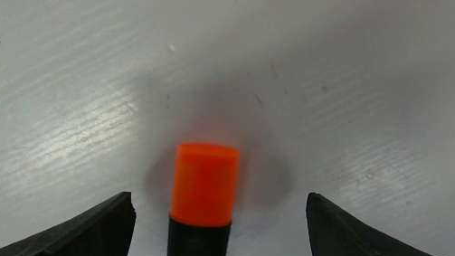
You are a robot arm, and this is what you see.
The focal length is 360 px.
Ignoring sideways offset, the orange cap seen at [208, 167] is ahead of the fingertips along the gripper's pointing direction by 0.9cm.
